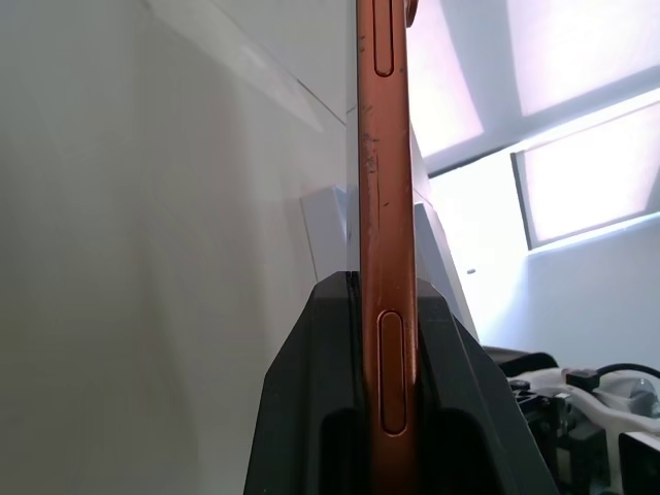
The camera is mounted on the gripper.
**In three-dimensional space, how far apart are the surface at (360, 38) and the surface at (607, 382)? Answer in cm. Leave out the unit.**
30.5

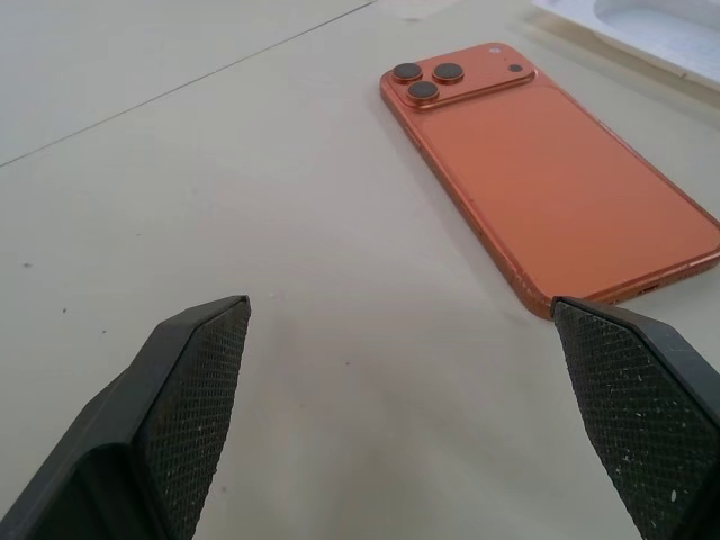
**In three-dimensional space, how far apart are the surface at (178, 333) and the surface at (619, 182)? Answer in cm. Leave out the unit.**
15.6

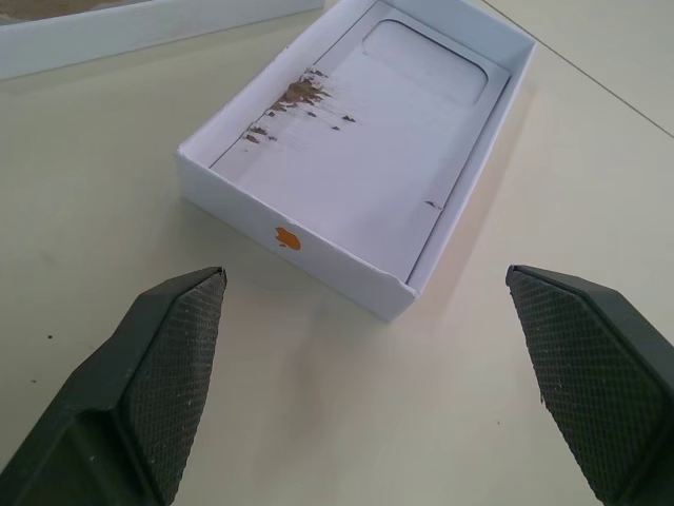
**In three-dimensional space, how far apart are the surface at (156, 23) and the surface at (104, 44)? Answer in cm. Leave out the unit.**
2.5

